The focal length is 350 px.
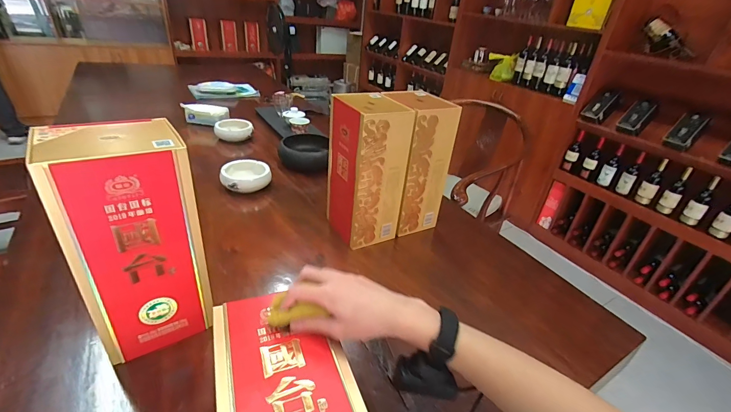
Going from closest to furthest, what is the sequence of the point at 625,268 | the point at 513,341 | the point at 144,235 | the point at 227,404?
the point at 227,404 → the point at 144,235 → the point at 513,341 → the point at 625,268

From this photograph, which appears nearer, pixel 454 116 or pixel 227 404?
pixel 227 404

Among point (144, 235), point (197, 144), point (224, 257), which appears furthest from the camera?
point (197, 144)

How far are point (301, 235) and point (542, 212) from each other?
88.63 inches

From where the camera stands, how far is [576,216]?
234.9cm

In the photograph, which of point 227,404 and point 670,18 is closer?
point 227,404

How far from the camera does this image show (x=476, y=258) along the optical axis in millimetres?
778

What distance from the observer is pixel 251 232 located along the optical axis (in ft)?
2.607

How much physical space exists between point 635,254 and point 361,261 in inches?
89.45

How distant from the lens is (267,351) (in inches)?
15.67

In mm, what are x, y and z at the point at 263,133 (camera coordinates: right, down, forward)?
(-372, -267, 1285)

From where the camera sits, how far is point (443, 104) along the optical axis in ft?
2.401

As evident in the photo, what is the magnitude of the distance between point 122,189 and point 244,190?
52.3cm

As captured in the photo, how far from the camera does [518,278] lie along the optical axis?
724 millimetres

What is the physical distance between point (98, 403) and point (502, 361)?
511 mm

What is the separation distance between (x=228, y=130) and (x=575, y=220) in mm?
2262

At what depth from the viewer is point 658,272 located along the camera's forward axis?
213.7cm

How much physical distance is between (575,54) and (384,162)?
83.12 inches

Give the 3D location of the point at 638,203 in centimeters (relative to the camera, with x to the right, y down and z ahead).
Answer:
(170.2, -1.4, 209.3)

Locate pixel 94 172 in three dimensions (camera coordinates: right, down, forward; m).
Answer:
(-0.287, -0.036, 0.377)

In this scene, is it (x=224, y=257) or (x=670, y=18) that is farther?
(x=670, y=18)

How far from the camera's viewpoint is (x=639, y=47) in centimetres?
188.9

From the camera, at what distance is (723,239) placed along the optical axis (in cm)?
194.1
